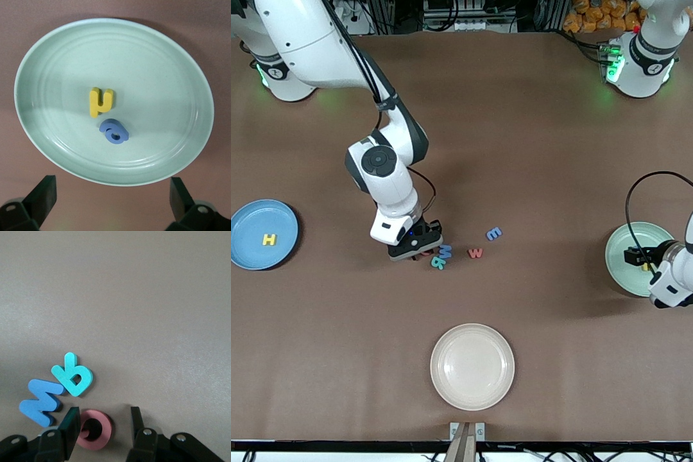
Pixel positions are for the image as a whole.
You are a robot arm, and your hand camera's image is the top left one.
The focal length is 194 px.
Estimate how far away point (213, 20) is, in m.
0.160
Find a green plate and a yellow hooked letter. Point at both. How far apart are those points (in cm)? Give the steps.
Green plate: pixel (164, 66), depth ≈ 17.8 cm
Yellow hooked letter: pixel (99, 102), depth ≈ 20.5 cm
Offset in the image plane ≈ 7.1 cm
Depth offset = 20.5 - 17.8 = 2.7 cm
Distance = sqrt(offset in the image plane^2 + depth offset^2) = sqrt(7.1^2 + 2.7^2) = 7.6 cm
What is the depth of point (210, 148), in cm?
23.8
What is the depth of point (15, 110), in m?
0.238
